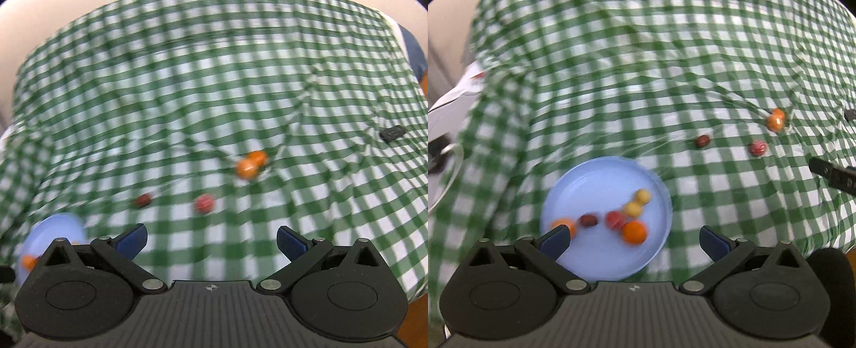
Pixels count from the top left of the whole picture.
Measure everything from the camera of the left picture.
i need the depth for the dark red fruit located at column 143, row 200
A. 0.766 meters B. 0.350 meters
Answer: B
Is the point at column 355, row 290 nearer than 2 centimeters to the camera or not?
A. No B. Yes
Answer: A
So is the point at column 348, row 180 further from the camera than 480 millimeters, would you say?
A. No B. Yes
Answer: A
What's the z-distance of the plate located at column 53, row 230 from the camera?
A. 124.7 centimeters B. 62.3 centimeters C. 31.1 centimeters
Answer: C
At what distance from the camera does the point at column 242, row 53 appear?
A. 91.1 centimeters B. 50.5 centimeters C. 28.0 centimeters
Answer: B
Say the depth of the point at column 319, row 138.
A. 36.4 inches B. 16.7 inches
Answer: B
